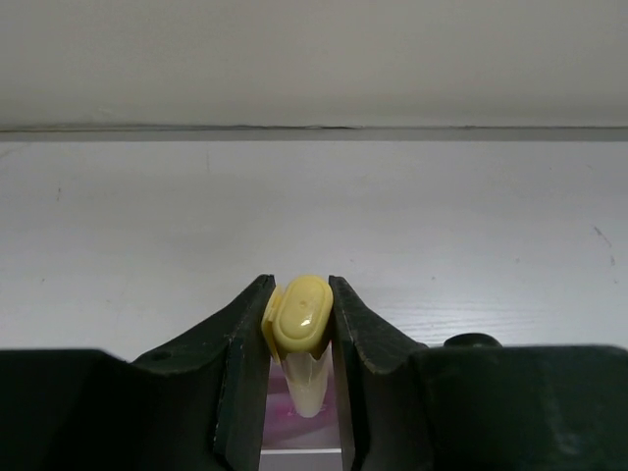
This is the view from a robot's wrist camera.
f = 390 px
I want to know how far the yellow highlighter at 300,324 is from the camera. Report lengths in cm.

Approx. 11.1 cm

